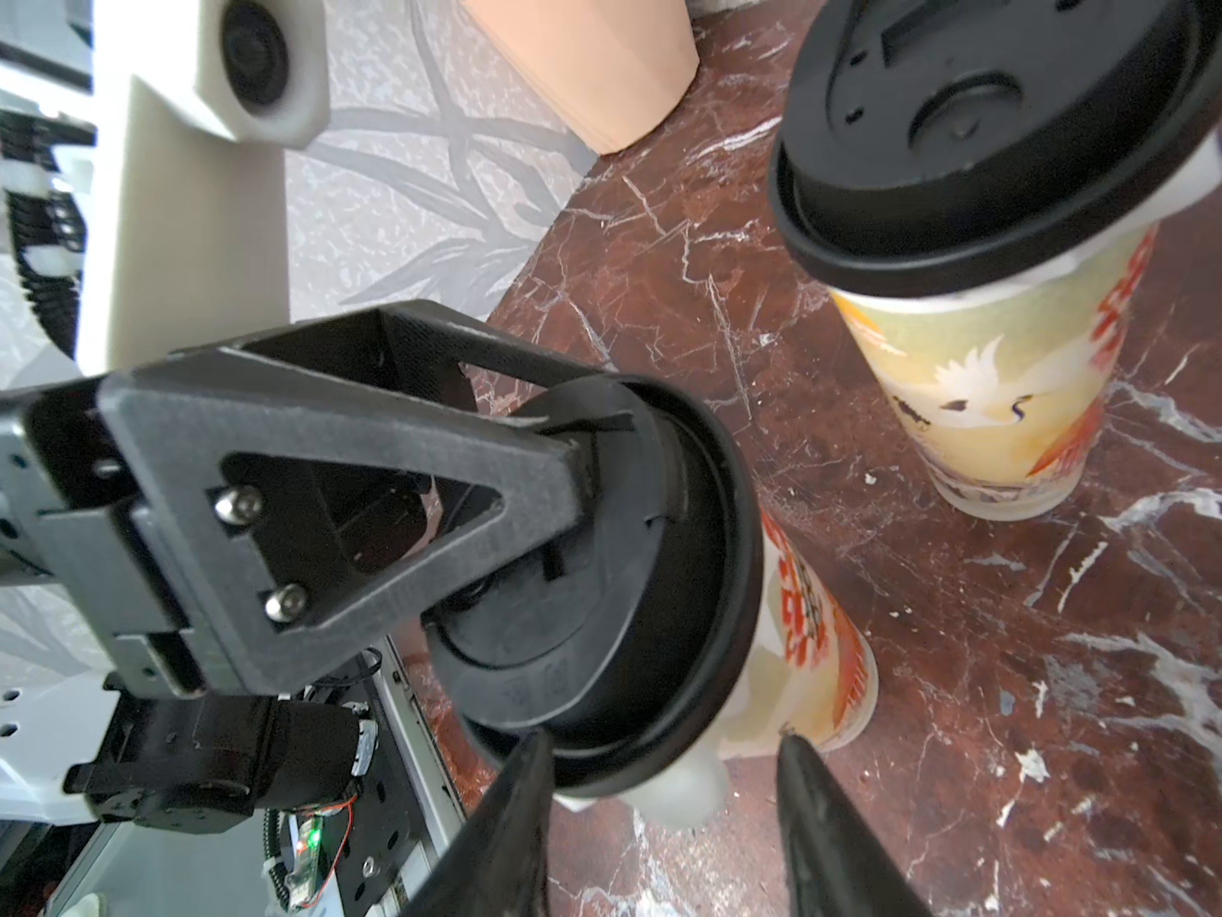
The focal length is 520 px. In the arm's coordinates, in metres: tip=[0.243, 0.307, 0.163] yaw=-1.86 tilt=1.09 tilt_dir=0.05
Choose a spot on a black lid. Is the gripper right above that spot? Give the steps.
Black lid: pixel (594, 644)
Going straight down, the gripper lands at: (664, 756)
Error right in the picture ≈ -0.005 m
Error up in the picture ≈ 0.016 m
Picture right, in the arm's axes = (cos(yaw), sin(yaw)) = (cos(-1.86), sin(-1.86)) = (-0.285, -0.958)
Picture up, in the arm's axes = (-sin(yaw), cos(yaw)) = (0.958, -0.285)
Move = error right * picture right + error up * picture up = -0.005 * (-0.285, -0.958) + 0.016 * (0.958, -0.285) = (0.017, 0.000) m
Goal = tip + move = (0.243, 0.307) + (0.017, 0.000) = (0.260, 0.307) m
Distance to move = sqrt(0.017^2 + 0.000^2) = 0.017 m
Lined up (within 0.02 m)? 0.017 < 0.02, so yes
